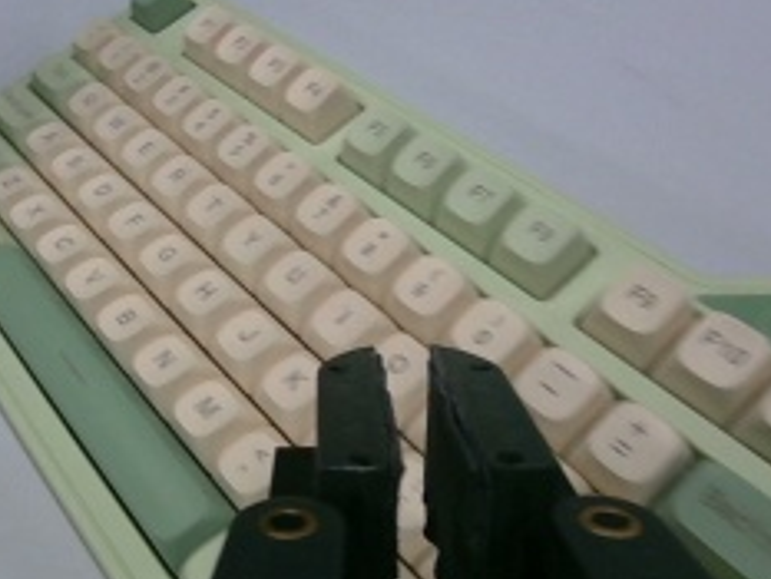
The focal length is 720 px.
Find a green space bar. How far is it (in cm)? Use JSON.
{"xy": [143, 461], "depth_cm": 16.2}
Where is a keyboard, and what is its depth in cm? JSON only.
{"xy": [193, 220], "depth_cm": 20.0}
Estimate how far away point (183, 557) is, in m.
0.149
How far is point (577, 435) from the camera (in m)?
0.145
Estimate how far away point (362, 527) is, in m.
0.074
